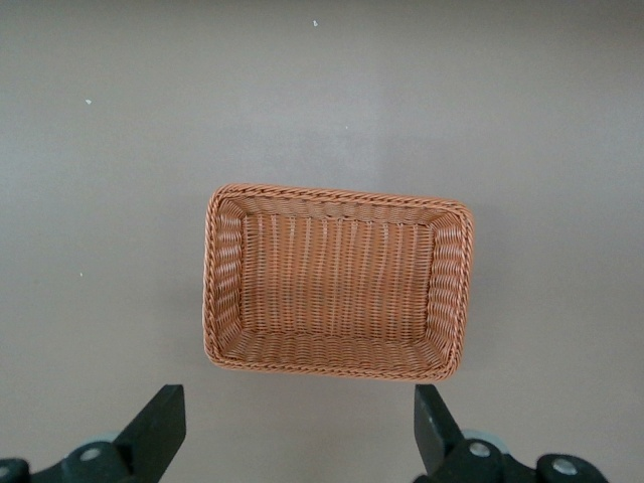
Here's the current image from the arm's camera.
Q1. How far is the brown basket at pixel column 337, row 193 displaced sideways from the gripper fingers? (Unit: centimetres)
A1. That's 2.6 cm right.

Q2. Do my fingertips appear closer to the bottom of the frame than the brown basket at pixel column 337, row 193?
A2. Yes.

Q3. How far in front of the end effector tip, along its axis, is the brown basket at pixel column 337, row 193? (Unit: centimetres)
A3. About 34.1 cm.

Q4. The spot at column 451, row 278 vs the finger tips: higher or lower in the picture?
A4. The spot at column 451, row 278 is higher in the picture.

